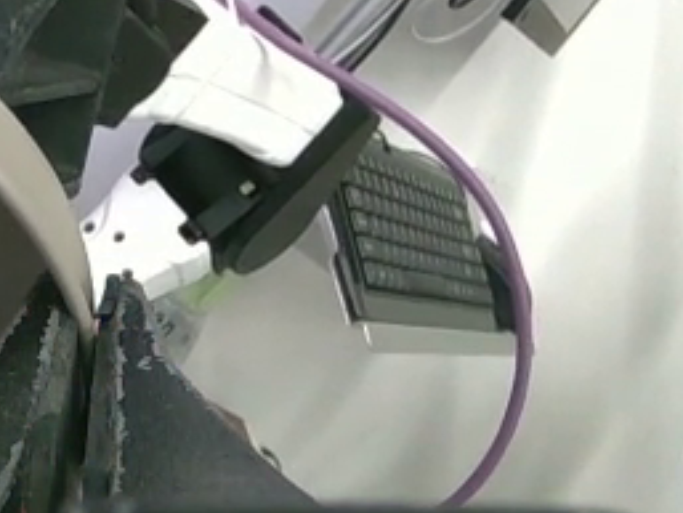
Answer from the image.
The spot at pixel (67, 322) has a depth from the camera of 0.118 metres.
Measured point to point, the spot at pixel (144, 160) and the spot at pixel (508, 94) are 0.622 metres apart.
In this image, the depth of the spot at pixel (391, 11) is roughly 0.824 metres.
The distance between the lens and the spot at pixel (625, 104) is 1.189 metres.
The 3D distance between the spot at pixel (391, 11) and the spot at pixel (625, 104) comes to 0.450 metres.
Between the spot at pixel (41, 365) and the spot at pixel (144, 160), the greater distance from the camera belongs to the spot at pixel (144, 160).
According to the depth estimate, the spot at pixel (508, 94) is 1.110 metres from the camera.
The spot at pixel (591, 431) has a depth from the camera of 1.586 metres.
